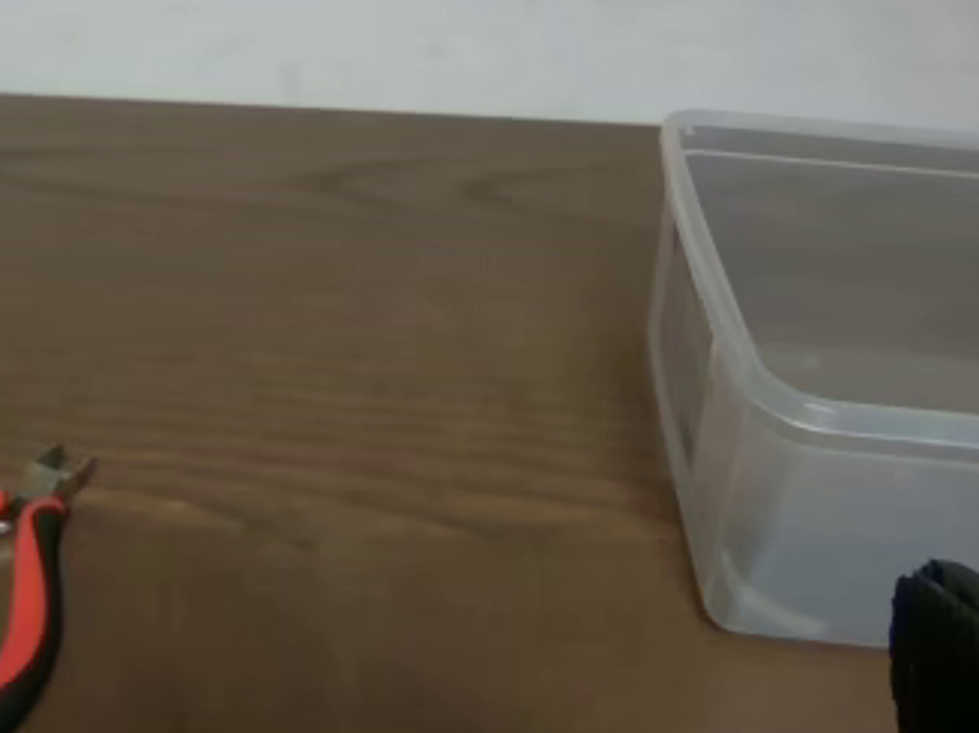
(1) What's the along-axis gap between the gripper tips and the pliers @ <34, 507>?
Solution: 6.9 in
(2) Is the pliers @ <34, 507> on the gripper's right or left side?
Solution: Left
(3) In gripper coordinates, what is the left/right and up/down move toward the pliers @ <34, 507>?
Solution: Left: 4.9 in / down: 5.3 in
